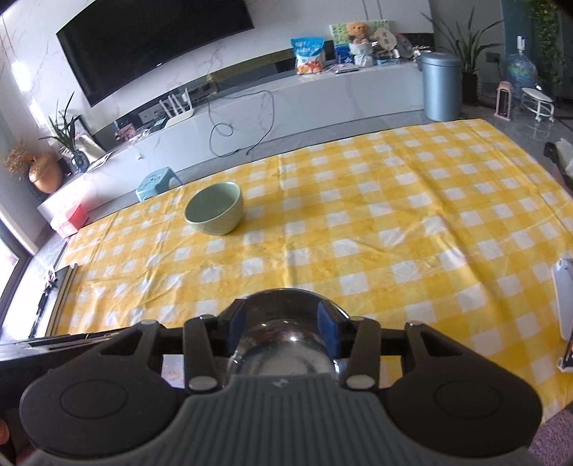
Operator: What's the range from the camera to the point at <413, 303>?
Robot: The point at <413, 303> sits about 26.7 centimeters away.
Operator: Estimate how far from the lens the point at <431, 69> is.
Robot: I'd estimate 107.6 centimeters.
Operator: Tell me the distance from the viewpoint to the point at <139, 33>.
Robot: I'd estimate 107.5 centimeters.
